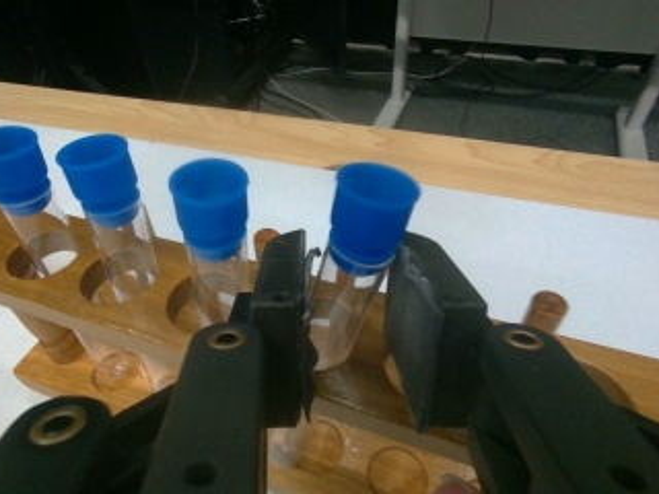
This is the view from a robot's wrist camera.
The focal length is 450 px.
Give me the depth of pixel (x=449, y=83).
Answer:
179.2 centimetres.
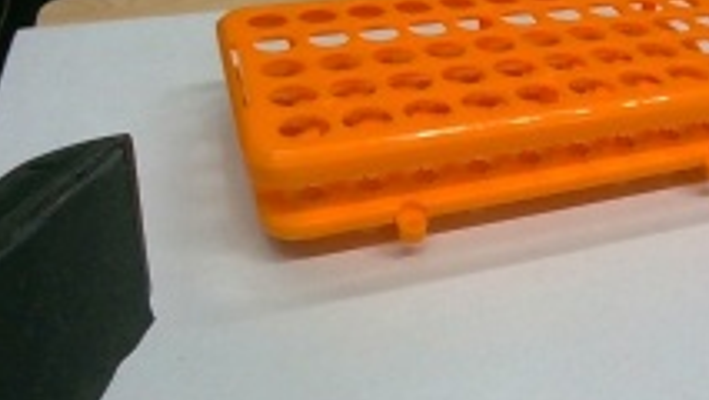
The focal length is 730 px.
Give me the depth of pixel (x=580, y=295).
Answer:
25.5 centimetres.
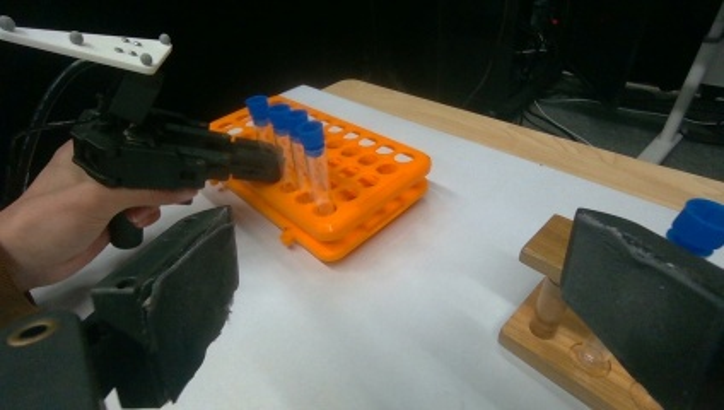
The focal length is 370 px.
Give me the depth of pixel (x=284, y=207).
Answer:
29.0 centimetres.
